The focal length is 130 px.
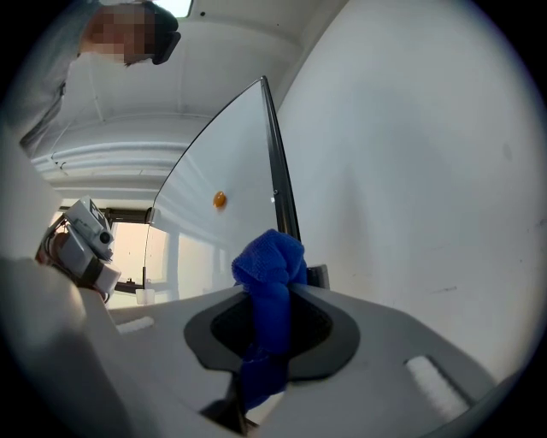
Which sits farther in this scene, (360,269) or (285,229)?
(360,269)

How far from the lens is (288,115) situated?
85.4cm

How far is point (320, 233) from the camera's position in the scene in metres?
0.525

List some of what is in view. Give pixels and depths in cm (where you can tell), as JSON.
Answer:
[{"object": "blue cloth", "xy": [269, 264], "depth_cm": 7.4}, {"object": "pale wall", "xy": [410, 170]}]

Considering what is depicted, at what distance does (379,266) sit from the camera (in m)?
0.327

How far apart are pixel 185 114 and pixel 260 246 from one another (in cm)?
246.7

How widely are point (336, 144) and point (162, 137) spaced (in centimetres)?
205.2

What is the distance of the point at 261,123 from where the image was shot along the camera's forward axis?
222 mm

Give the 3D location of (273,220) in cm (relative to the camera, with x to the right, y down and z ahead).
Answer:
(0.1, 0.2, 15.2)

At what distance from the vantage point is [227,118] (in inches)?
13.47

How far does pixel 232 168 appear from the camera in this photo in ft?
0.775

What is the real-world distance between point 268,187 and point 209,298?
0.139m

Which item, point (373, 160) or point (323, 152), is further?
point (323, 152)

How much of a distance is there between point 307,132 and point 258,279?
0.849m

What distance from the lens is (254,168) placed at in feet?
0.645

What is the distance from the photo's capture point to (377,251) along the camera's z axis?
13.43 inches

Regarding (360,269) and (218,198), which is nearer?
(218,198)

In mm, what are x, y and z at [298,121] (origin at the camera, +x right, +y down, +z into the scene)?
(174, -653, 753)
